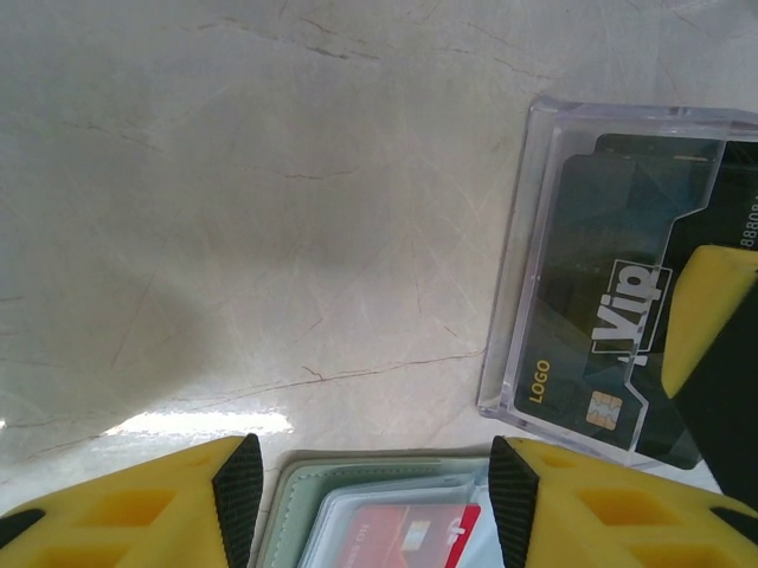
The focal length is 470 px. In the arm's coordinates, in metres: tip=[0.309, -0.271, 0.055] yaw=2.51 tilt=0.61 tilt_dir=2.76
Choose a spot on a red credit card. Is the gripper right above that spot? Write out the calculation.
Red credit card: at (387, 535)
Going straight down, the gripper lands at: (296, 385)
Offset right in the picture ≈ 0.023 m
Offset up in the picture ≈ -0.056 m
Picture right, in the arm's axes = (cos(yaw), sin(yaw)) = (cos(2.51), sin(2.51)) = (-0.807, 0.590)
Picture up, in the arm's axes = (-sin(yaw), cos(yaw)) = (-0.590, -0.807)
Move = offset right × picture right + offset up × picture up = 0.023 × (-0.807, 0.590) + (-0.056) × (-0.590, -0.807) = (0.014, 0.059) m
Target = tip + move = (0.309, -0.271) + (0.014, 0.059) = (0.323, -0.212) m
Distance to move = √(0.014² + 0.059²) = 0.061 m
Lined up (within 0.02 m)? 0.061 ≥ 0.02, so no
